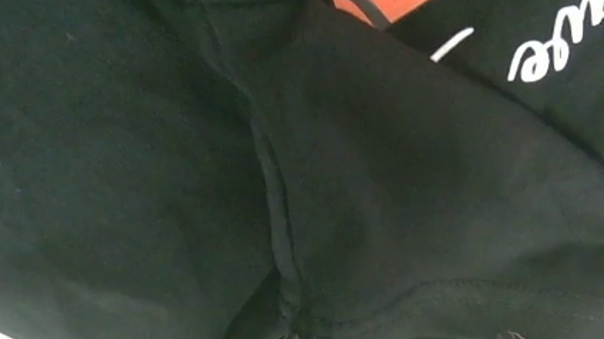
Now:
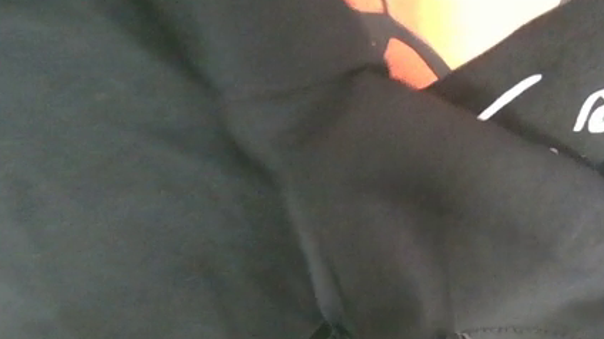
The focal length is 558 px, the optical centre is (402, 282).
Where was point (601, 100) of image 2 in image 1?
[530, 50]
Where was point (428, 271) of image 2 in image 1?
[378, 209]
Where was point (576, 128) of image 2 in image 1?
[510, 77]
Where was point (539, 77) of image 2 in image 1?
[471, 30]
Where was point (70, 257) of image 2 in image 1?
[48, 191]
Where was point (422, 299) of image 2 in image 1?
[374, 236]
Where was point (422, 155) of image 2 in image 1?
[365, 98]
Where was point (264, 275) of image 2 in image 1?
[228, 215]
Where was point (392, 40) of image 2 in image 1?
out of view
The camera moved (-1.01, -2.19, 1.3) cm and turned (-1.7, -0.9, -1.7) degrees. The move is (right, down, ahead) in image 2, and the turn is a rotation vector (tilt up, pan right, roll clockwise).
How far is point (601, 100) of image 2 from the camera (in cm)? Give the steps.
In image 1: (530, 50)
Lens distortion: small
Without the rotation = (530, 50) rotated by (1.7, 0.9, 1.7) degrees = (548, 34)
Shift in y = 34 - 100 = -66 px
Pixels from centre = 34 - 282 = -248 px
Depth = (focal length × move down - pixels from centre × move ahead) / shift = (558 × (-2.19) - (-248) × 1.3) / (-66) = (-1222.02 - (-322.4)) / (-66) = -899.62 / (-66) = 13.6 cm
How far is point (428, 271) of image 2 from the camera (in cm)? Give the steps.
In image 1: (378, 209)
Lens distortion: small
Without the rotation = (378, 209) rotated by (1.7, 0.9, 1.7) degrees = (389, 192)
Shift in y = 192 - 271 = -79 px
Pixels from centre = 192 - 282 = -90 px
Depth = (focal length × move down - pixels from centre × move ahead) / shift = (558 × (-2.19) - (-90) × 1.3) / (-79) = (-1222.02 - (-117)) / (-79) = -1105.02 / (-79) = 14.0 cm
